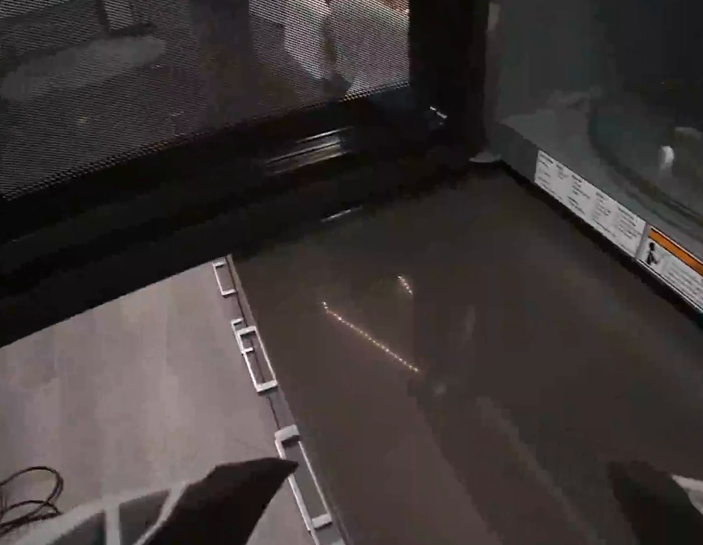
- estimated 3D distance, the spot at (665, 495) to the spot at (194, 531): 8.3 cm
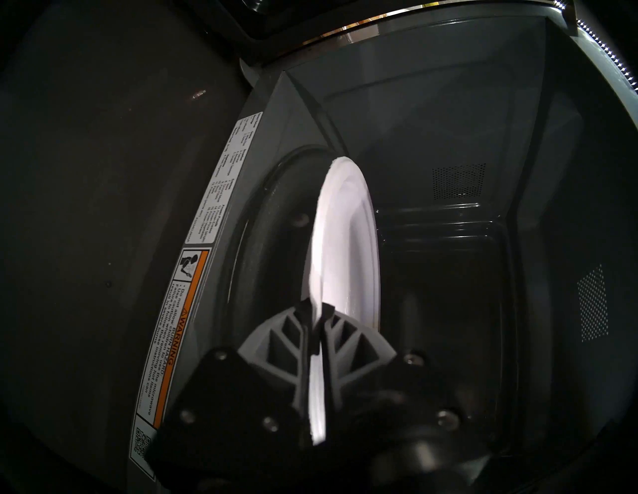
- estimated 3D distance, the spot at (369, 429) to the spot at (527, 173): 32.7 cm
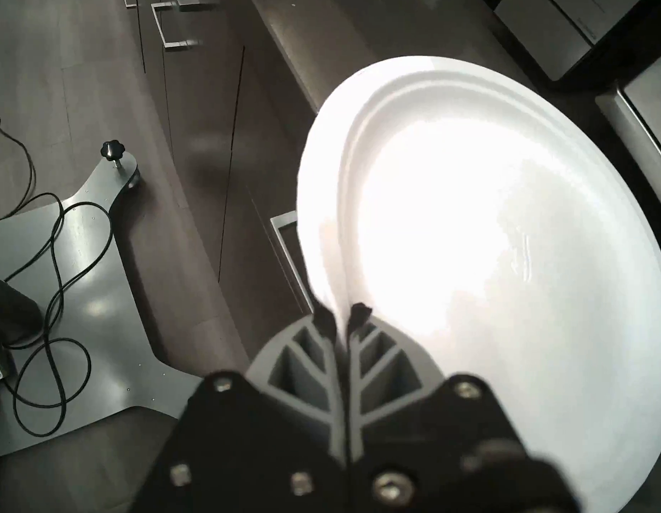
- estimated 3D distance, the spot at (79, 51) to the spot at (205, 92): 111.7 cm
